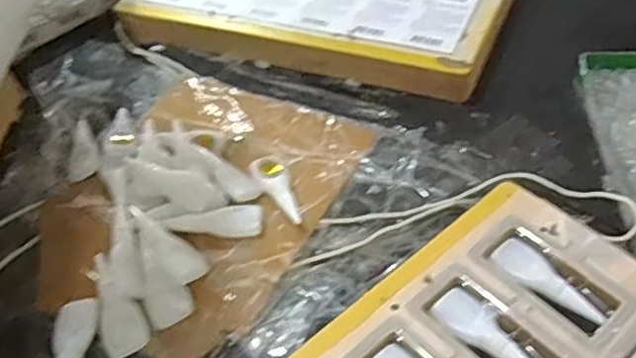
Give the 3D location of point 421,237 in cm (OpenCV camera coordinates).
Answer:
(8.5, 4.8, 53.1)

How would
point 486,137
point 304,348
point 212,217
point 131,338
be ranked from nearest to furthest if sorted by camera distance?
point 304,348
point 131,338
point 212,217
point 486,137

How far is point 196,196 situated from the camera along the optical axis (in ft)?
1.812

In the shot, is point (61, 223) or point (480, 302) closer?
point (480, 302)

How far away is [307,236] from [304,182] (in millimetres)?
60

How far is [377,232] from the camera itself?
539 mm

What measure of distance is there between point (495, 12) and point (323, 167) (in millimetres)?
274

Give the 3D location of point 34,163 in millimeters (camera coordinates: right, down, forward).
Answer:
(-265, -15, 640)

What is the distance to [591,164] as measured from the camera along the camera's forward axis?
568 millimetres

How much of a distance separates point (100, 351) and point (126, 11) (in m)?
0.407

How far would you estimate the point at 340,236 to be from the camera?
53.9cm

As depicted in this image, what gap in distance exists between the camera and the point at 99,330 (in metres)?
0.497

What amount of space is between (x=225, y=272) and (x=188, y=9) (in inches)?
13.35

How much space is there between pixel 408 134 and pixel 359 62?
99 millimetres

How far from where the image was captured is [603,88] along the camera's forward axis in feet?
1.987

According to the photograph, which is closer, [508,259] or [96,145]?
[508,259]

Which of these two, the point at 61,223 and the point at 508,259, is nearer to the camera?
the point at 508,259

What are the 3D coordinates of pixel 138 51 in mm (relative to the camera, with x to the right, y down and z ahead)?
(-198, -142, 747)

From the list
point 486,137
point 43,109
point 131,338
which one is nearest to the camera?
point 131,338

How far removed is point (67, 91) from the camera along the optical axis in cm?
71.5

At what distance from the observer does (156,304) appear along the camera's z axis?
505mm

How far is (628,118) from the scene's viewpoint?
0.570 m

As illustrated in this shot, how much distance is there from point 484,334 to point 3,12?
45.6 centimetres
